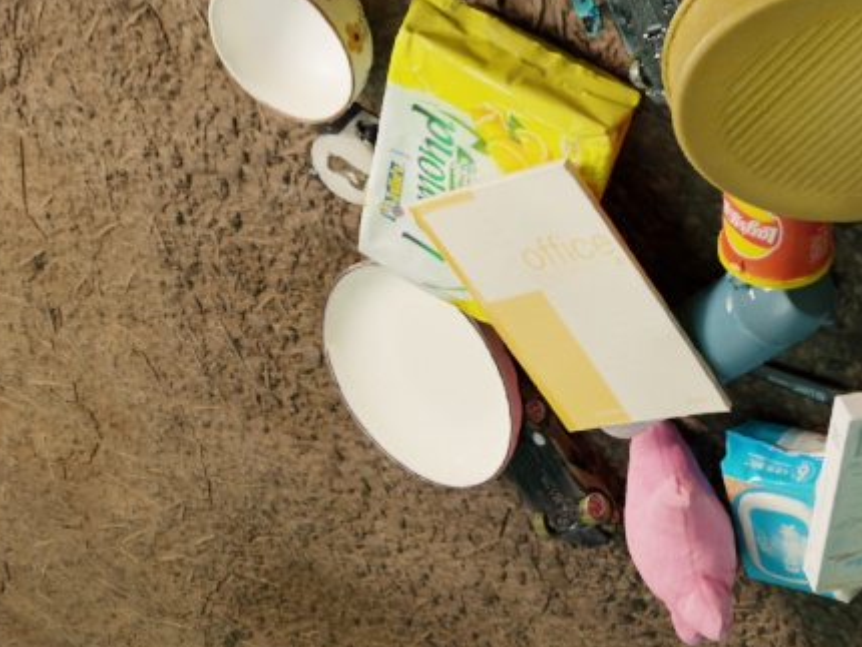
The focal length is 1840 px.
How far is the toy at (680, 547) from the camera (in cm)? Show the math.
Edge pixels: (629, 445), (730, 627)
Physical span ≈ 14.9 cm
Span in pixels = sqrt((730 - 629)^2 + (627 - 445)^2) = 208 px
Depth = focal length * physical span / span in pixels = 1840 * 14.9 / 208 = 131.8 cm
